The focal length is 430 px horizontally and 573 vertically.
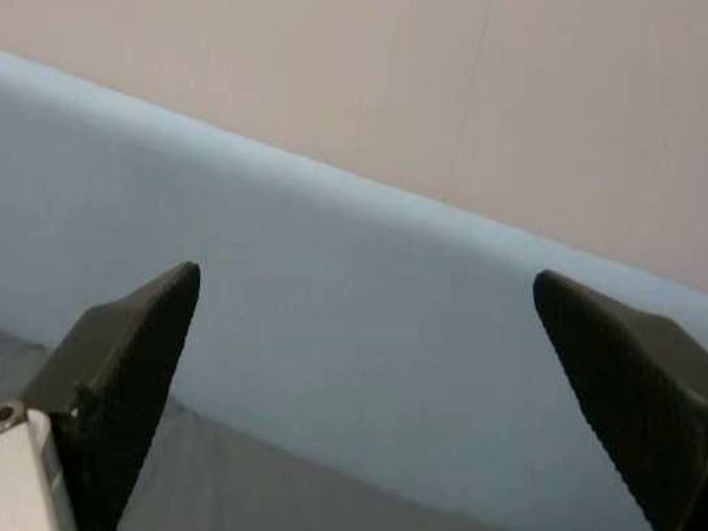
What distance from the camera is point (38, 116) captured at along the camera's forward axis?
0.41 metres

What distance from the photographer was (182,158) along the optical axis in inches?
15.88

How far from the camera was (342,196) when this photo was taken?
39.3 cm

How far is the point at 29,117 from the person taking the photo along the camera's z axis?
0.41 m

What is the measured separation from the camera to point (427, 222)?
0.39 meters

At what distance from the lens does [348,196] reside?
39.3cm
